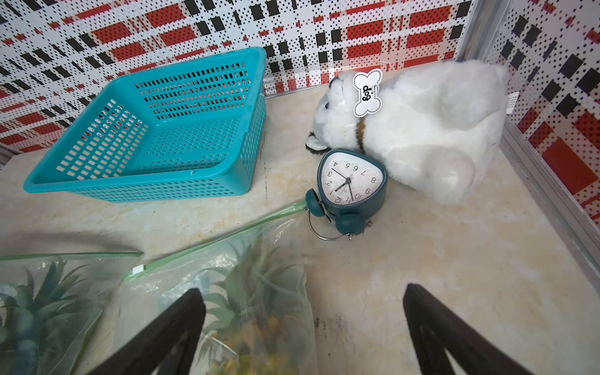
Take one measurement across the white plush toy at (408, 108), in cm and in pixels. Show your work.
Real span ≈ 20.2 cm
Opposite edges: (334, 78), (497, 145)
Span in the image = sqrt((497 - 334)^2 + (145 - 78)^2) = 176 px
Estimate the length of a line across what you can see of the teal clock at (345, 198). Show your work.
Real span ≈ 8.2 cm
Opposite edges: (317, 185), (376, 212)
Span in the image = sqrt((376 - 317)^2 + (212 - 185)^2) = 65 px
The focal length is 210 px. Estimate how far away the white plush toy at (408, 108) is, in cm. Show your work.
Depth = focal length * real span / span in the image = 210 * 20.2 / 176 = 24.1 cm
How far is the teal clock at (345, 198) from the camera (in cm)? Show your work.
Depth = focal length * real span / span in the image = 210 * 8.2 / 65 = 26.5 cm
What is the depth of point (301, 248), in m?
0.284
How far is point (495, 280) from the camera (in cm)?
22.2
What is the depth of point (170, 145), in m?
0.459
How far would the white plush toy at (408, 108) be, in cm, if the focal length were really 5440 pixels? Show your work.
Depth = focal length * real span / span in the image = 5440 * 20.2 / 176 = 624.4 cm
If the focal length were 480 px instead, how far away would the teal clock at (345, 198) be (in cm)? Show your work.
Depth = focal length * real span / span in the image = 480 * 8.2 / 65 = 60.6 cm
